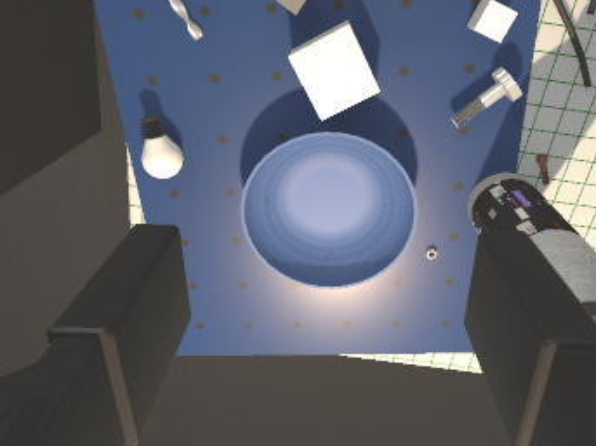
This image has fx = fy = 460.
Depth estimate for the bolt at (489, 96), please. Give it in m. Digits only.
0.365
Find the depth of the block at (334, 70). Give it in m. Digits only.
0.347
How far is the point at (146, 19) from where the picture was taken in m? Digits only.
0.376
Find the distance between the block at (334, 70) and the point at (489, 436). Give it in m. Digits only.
1.543
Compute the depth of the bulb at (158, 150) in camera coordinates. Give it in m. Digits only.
0.399
